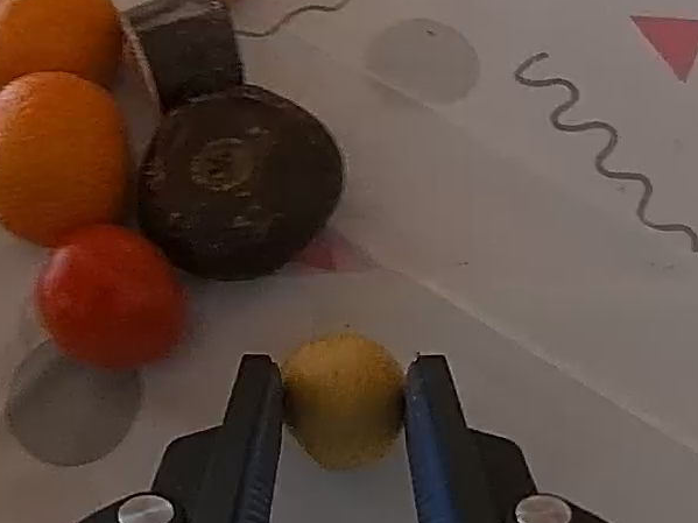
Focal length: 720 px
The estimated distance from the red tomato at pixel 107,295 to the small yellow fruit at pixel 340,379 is 2 inches.
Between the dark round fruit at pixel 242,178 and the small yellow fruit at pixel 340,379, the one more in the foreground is the small yellow fruit.
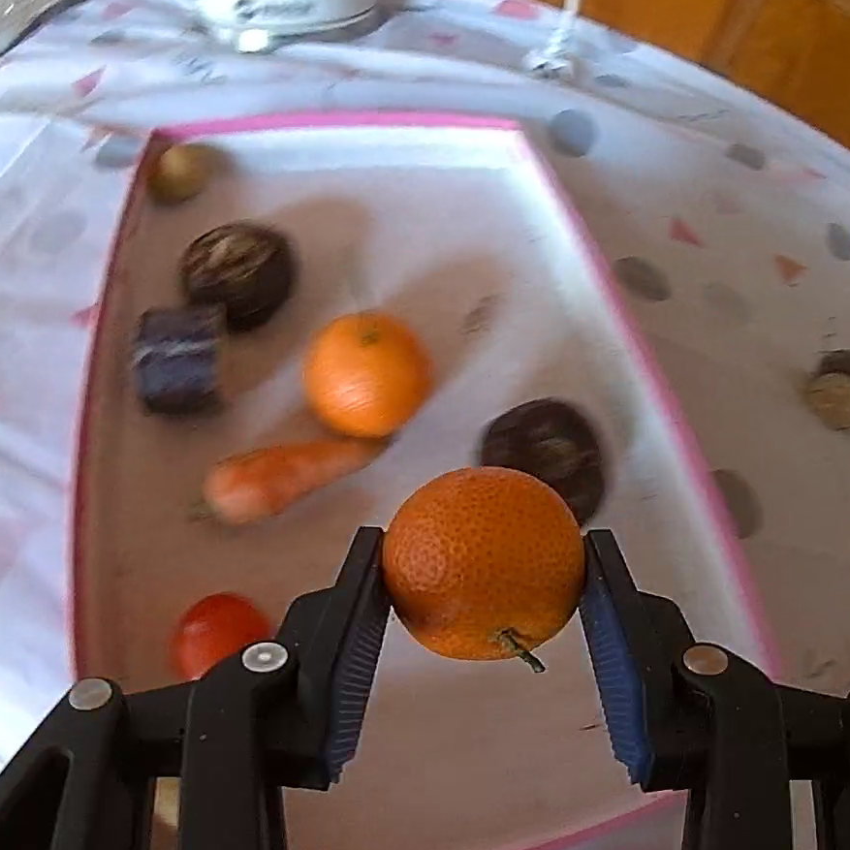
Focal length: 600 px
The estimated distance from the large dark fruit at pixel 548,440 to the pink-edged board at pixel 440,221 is 5 inches.
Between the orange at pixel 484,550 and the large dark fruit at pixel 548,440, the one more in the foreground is the orange.
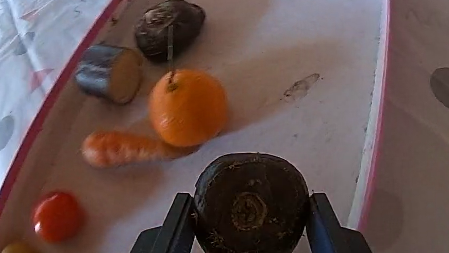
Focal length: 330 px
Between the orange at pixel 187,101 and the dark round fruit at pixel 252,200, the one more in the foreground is the dark round fruit.
